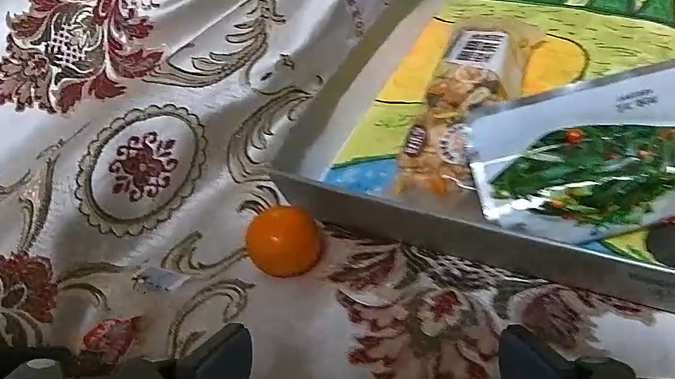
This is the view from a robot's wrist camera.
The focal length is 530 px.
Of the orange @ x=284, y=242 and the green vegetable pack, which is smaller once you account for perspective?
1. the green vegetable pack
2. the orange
2. the orange
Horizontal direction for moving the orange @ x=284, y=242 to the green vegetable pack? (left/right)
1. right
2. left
1. right
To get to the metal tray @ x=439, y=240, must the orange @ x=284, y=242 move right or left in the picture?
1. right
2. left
1. right
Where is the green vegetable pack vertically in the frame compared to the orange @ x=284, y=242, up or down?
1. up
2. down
1. up
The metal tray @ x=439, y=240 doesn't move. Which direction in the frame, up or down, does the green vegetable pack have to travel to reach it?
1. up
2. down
2. down
